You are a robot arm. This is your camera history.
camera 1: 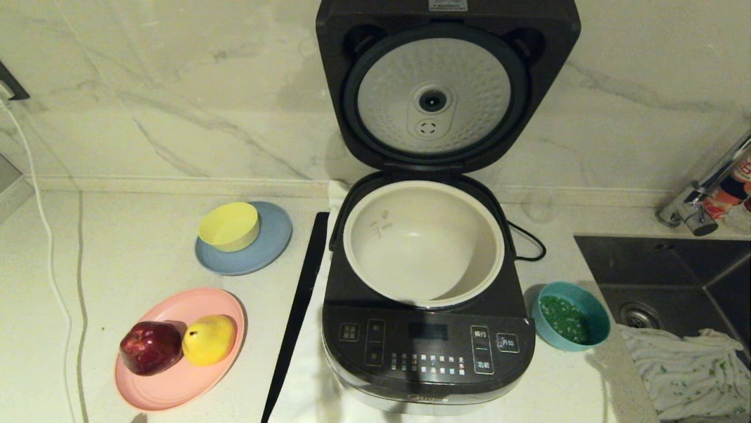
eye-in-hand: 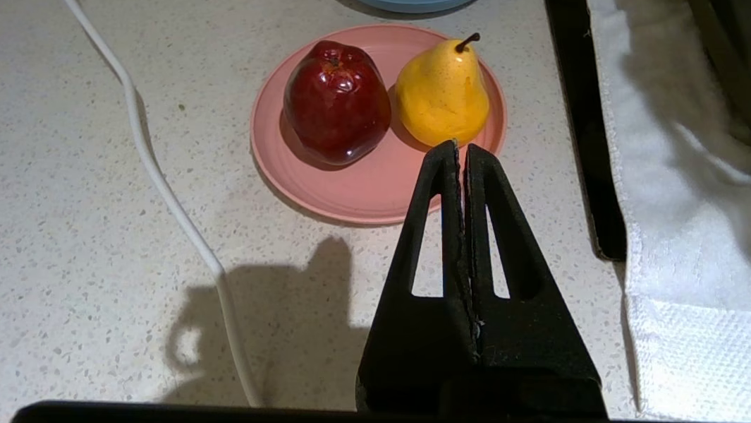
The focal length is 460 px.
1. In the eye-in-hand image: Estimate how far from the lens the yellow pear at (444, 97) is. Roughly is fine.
316 millimetres
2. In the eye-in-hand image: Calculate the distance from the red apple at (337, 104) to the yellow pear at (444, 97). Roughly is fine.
73 millimetres
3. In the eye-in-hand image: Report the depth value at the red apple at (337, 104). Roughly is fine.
298 millimetres
